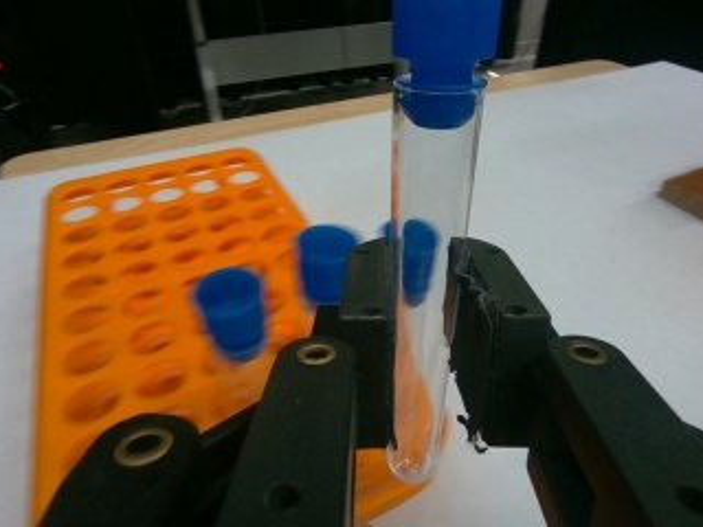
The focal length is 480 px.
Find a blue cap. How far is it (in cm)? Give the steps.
Position in the image: (227, 295)
Endpoints: (225, 268), (237, 360)
Span in pixels = sqrt((237 - 225)^2 + (360 - 268)^2) = 93 px
Real span: about 2.2 cm
Depth = focal length * real span / span in pixels = 480 * 2.2 / 93 = 11.4 cm
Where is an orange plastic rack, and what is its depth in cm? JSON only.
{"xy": [152, 225], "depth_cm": 24.6}
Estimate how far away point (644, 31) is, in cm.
122.0
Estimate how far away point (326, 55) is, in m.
1.799
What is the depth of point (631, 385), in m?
0.063
